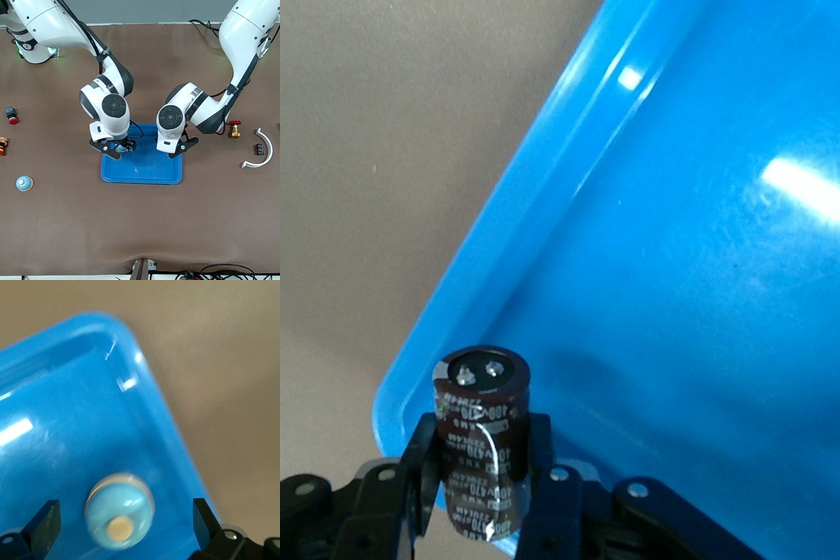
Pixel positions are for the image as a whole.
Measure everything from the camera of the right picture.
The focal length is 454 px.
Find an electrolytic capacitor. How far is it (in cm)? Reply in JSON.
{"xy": [482, 443], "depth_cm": 13.5}
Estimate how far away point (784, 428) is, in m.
0.18
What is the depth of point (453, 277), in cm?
16.2
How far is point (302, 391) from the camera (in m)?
0.23
